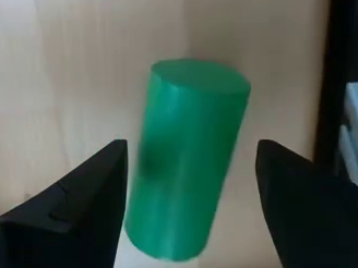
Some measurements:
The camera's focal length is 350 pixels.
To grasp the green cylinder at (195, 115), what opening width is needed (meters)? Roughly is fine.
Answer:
roughly 0.03 m
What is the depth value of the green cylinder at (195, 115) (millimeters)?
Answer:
roughly 98 mm
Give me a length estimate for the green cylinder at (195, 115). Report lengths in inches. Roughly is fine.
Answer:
roughly 3 in
